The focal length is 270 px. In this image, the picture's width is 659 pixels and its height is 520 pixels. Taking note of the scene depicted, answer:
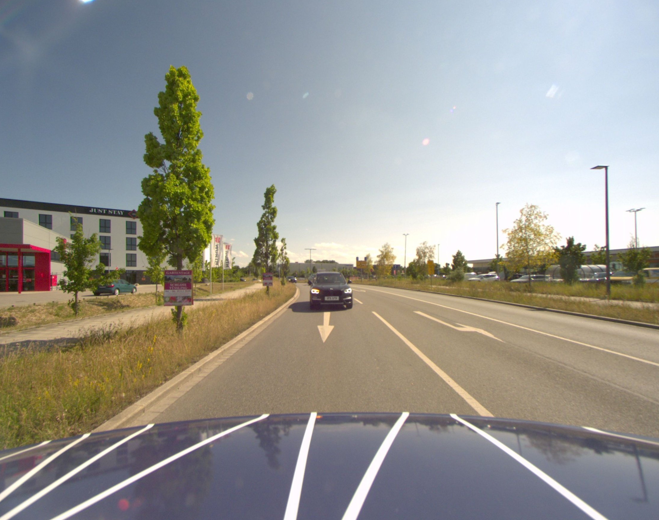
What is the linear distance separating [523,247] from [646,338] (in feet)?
60.9

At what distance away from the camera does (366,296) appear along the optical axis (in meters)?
19.0

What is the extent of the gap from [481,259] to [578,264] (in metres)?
61.2

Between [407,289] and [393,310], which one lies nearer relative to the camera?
[393,310]

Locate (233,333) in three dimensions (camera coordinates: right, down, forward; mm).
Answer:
(-2392, 1804, 6469)

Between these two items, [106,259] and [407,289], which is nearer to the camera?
[407,289]

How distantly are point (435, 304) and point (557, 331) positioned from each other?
6.47m

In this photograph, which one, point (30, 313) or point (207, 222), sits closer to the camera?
point (207, 222)

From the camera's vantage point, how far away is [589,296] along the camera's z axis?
16.4 metres

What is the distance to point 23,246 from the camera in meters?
22.4

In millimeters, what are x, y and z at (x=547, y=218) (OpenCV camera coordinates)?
(17111, -3178, 22788)

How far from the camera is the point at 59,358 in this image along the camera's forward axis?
4501 mm

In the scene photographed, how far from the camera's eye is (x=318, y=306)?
11256 millimetres

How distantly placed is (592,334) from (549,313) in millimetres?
4203

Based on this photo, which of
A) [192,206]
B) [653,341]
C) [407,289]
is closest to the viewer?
[192,206]

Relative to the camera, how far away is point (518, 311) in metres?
12.2

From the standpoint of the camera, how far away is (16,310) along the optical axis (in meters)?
13.2

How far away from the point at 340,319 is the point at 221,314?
4389mm

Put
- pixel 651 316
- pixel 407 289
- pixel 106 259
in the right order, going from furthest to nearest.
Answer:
pixel 106 259 > pixel 407 289 > pixel 651 316

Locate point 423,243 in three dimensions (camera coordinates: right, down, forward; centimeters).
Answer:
(1374, -236, 4144)

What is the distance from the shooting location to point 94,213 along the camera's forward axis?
159 feet

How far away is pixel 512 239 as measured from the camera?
23904 mm

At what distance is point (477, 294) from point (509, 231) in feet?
32.6
